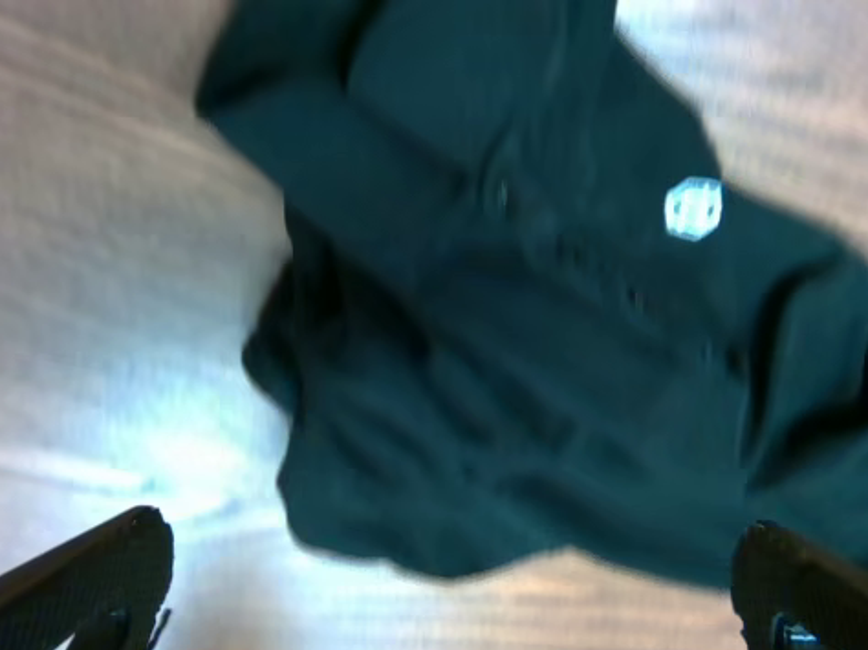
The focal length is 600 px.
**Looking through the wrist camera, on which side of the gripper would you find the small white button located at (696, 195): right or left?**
Right

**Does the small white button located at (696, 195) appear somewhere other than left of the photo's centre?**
Yes

